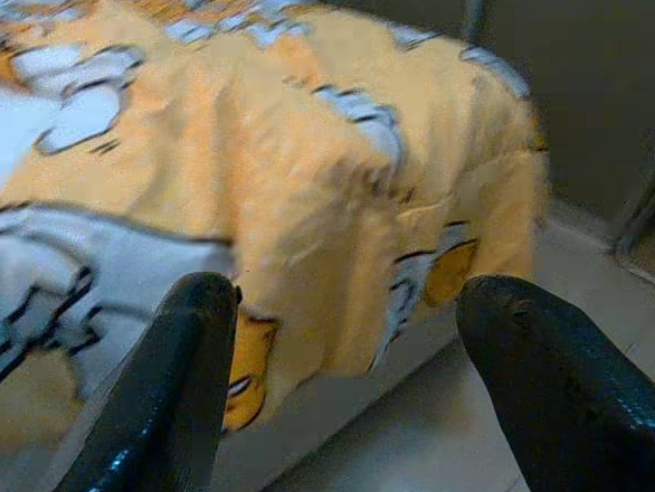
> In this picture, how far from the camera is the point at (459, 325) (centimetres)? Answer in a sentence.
Seen from the camera, the point at (459, 325) lies at a depth of 10.8 cm.
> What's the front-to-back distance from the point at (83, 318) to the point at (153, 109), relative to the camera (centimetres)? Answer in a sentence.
The additional distance from the camera to the point at (153, 109), beyond the point at (83, 318), is 7.5 cm.
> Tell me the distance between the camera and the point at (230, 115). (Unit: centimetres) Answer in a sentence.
The depth of the point at (230, 115) is 42.5 cm.
